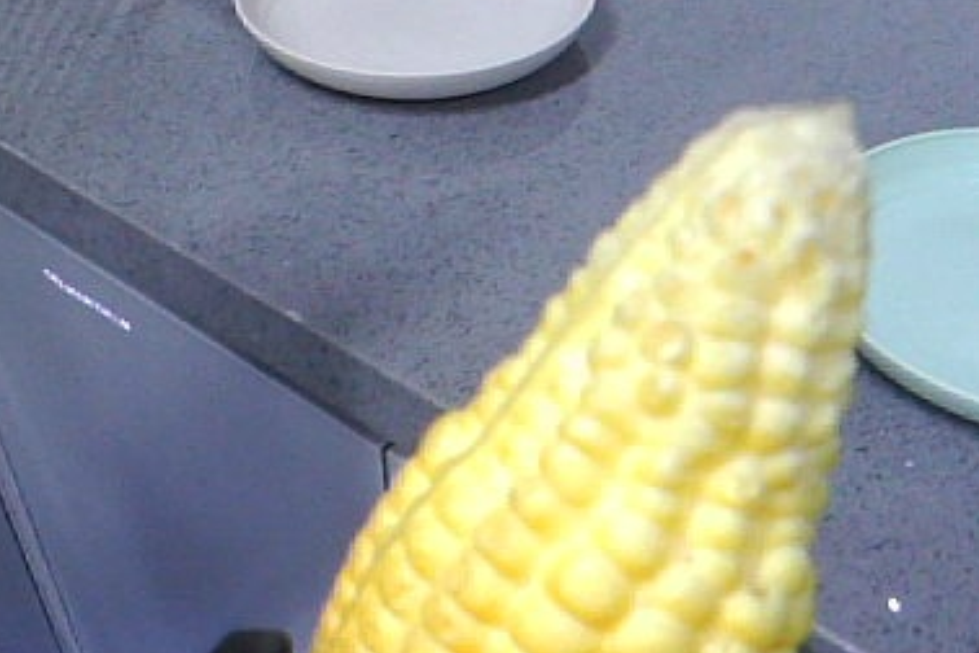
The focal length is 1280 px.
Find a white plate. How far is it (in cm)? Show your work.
Pixel: (394, 3)
Edge pixels: (234, 2), (594, 2)
Size in the image = 594 − 234 = 360 px
Physical size ≈ 20.6 cm
Depth = focal length × physical size / size in the image = 1280 × 20.6 / 360 = 73.2 cm
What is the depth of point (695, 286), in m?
0.091
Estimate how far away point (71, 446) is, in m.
0.877
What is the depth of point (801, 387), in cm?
9.2
